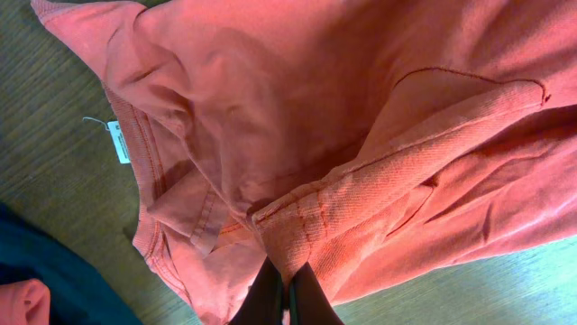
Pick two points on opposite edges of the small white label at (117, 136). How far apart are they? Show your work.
Real size ≈ 3.2 cm
Edges: (112, 121), (126, 163)
Apparent size = √((126 - 112)² + (163 - 121)²) = 44 px
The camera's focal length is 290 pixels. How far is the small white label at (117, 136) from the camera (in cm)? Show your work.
Distance from the camera = focal length · real size / apparent size = 290 · 3.2 / 44 = 21.1 cm
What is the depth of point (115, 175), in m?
0.22
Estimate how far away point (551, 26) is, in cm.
15.1
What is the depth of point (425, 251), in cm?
23.5
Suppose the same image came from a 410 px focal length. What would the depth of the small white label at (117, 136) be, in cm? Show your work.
Distance from the camera = focal length · real size / apparent size = 410 · 3.2 / 44 = 29.8 cm
